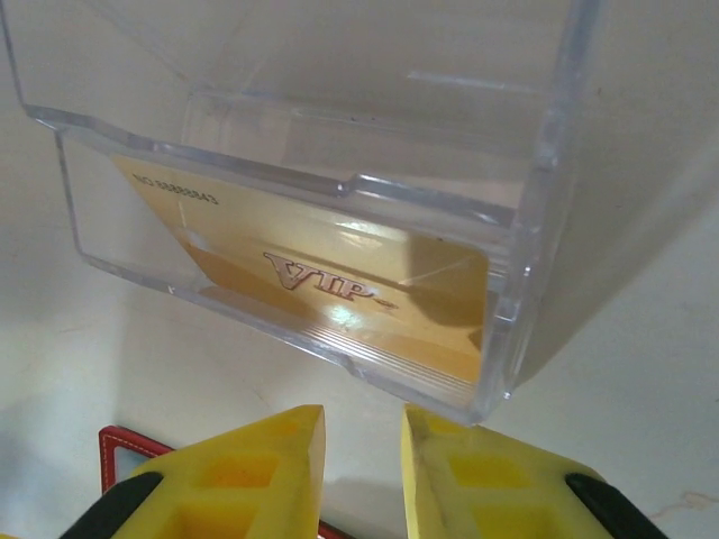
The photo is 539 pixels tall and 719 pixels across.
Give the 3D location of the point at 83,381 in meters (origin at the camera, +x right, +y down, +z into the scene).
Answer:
(-0.123, 0.050, 0.197)

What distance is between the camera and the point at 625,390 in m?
0.099

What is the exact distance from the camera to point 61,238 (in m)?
0.188

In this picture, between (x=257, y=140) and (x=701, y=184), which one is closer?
(x=701, y=184)

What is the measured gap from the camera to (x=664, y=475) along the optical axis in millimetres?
98

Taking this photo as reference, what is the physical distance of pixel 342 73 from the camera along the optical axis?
0.118m

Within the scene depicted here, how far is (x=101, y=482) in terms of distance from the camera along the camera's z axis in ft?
0.623

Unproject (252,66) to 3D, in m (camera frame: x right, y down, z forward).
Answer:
(-0.031, -0.060, 0.130)

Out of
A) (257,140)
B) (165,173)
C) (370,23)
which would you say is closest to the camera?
(165,173)

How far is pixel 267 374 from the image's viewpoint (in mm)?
146

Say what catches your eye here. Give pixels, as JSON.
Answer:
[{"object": "clear box", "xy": [545, 168]}]

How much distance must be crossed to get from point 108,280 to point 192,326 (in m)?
0.048

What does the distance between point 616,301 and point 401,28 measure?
8.2 centimetres

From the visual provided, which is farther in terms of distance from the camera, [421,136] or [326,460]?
[326,460]

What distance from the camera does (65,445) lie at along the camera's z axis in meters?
0.213

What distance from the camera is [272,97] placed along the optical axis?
129 millimetres

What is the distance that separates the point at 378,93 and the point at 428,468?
90mm

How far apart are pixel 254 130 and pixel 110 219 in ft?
0.256
